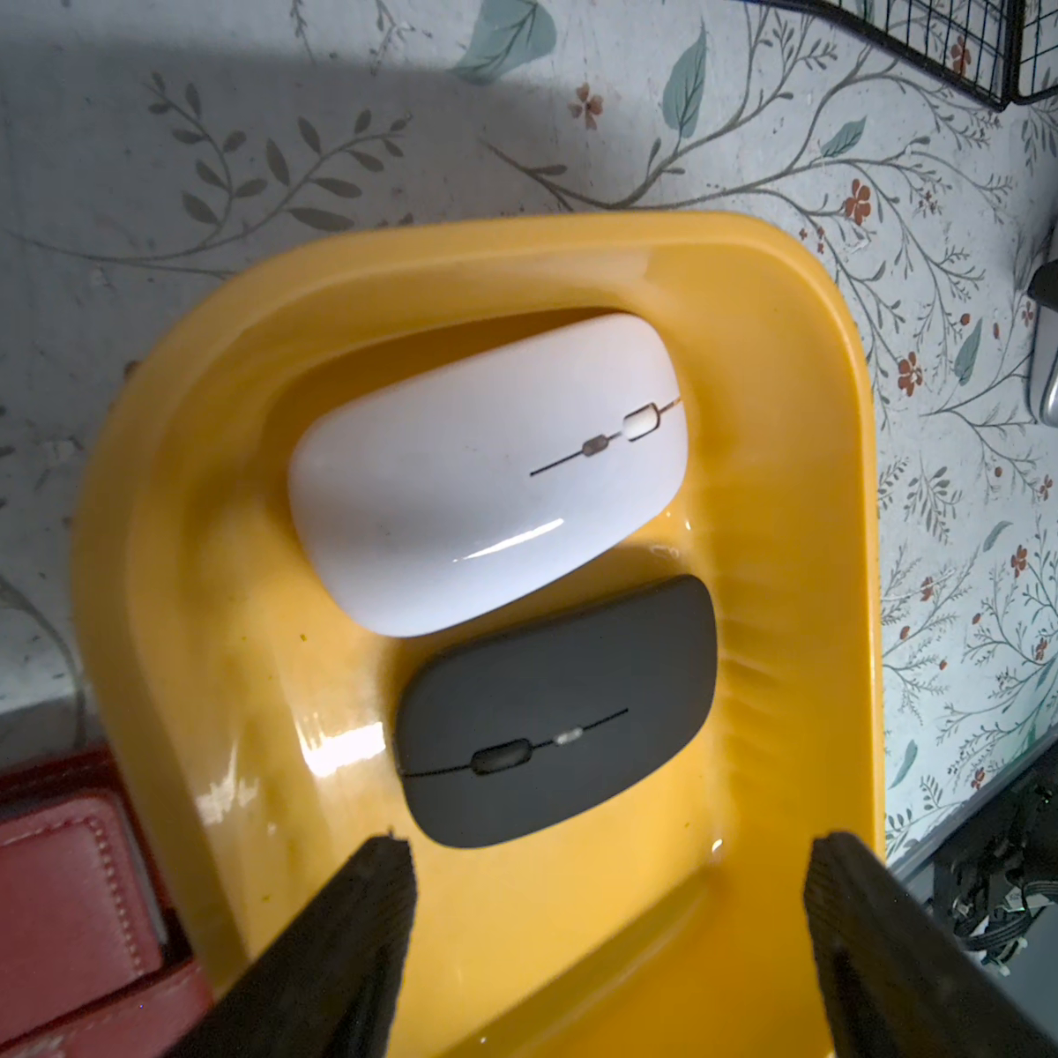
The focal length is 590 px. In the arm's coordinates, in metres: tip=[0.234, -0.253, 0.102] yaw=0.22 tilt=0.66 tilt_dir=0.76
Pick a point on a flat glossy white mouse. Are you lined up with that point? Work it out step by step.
Flat glossy white mouse: at (480, 477)
Going straight down, the gripper lands at: (460, 711)
Offset right in the image ≈ 0.005 m
Offset up in the image ≈ 0.055 m
Image right, in the arm's axes = (cos(yaw), sin(yaw)) = (cos(0.22), sin(0.22)) = (0.976, 0.218)
Image up, in the arm's axes = (-sin(yaw), cos(yaw)) = (-0.218, 0.976)
Move = offset right × image right + offset up × image up = 0.005 × (0.976, 0.218) + 0.055 × (-0.218, 0.976) = (-0.007, 0.055) m
Goal = tip + move = (0.234, -0.253) + (-0.007, 0.055) = (0.227, -0.198) m
Distance to move = √((-0.007)² + 0.055²) = 0.055 m
Lined up (within 0.02 m)? 0.055 ≥ 0.02, so no
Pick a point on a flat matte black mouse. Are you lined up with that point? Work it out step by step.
Flat matte black mouse: at (554, 709)
Going straight down, the gripper lands at: (460, 711)
Offset right in the image ≈ 0.024 m
Offset up in the image ≈ -0.003 m
Image right, in the arm's axes = (cos(yaw), sin(yaw)) = (cos(0.22), sin(0.22)) = (0.976, 0.218)
Image up, in the arm's axes = (-sin(yaw), cos(yaw)) = (-0.218, 0.976)
Move = offset right × image right + offset up × image up = 0.024 × (0.976, 0.218) + (-0.003) × (-0.218, 0.976) = (0.024, 0.002) m
Goal = tip + move = (0.234, -0.253) + (0.024, 0.002) = (0.258, -0.251) m
Distance to move = √(0.024² + 0.002²) = 0.024 m
Lined up (within 0.02 m)? 0.024 ≥ 0.02, so no
